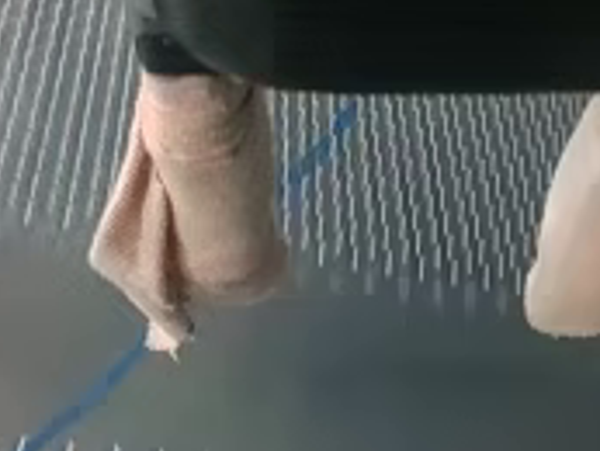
Q: The surface at 119,414 or the surface at 580,105: which one is nearer the camera?
A: the surface at 119,414
Q: Given the surface at 313,279 and the surface at 123,393, return the one farther from the camera.
A: the surface at 313,279
Q: What's the camera depth reading for the surface at 379,418? Report lengths in centimetres.
A: approximately 52.5 cm
Q: Can you tell if the surface at 209,352 is more than 74 cm away from the camera? Return a boolean.
A: false
Q: How far is the surface at 515,334 from me, looking through this camera? Report lengths in centimetres.
A: approximately 58.5 cm
